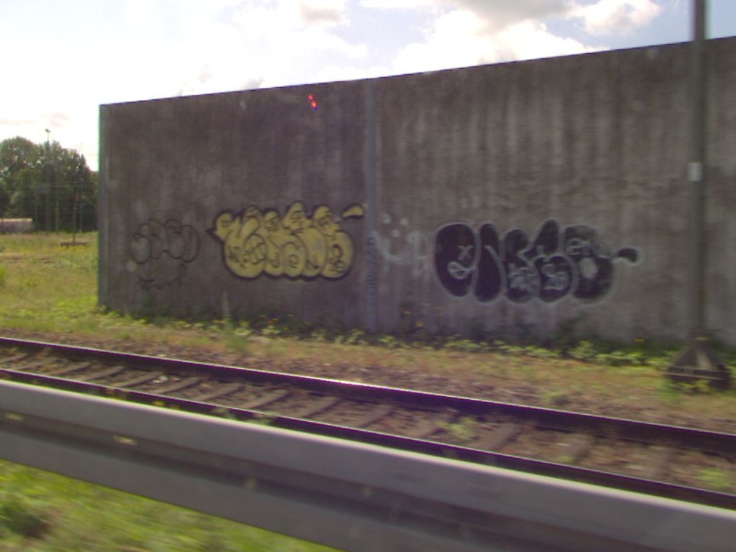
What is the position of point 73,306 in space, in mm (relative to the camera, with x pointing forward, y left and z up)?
(15585, 6182, -603)

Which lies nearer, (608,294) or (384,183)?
(608,294)

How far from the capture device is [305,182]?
12.7 metres

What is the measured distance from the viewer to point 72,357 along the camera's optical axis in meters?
9.82

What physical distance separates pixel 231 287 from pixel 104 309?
297 centimetres

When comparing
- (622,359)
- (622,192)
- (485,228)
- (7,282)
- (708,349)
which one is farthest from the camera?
(7,282)

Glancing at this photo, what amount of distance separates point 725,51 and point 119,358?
8630 mm

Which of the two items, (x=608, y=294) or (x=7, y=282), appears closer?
(x=608, y=294)

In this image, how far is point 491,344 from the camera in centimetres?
1097

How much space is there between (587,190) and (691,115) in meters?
1.63

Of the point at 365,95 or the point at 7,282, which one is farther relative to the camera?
the point at 7,282

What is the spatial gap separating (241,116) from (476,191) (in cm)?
468

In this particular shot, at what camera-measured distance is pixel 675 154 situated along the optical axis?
984cm

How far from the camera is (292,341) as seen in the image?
1138cm

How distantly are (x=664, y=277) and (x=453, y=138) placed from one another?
3634mm

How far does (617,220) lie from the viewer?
33.6ft

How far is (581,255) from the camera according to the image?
10536 mm

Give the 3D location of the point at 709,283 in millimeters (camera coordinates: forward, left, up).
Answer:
(8201, -3729, -69)

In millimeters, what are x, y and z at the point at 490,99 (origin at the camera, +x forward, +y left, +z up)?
(11095, -1847, 2569)

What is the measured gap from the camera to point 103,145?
14751 mm

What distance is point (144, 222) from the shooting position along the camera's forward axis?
14.4 metres

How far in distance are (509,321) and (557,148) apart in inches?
99.6

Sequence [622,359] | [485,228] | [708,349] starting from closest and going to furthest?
[708,349], [622,359], [485,228]
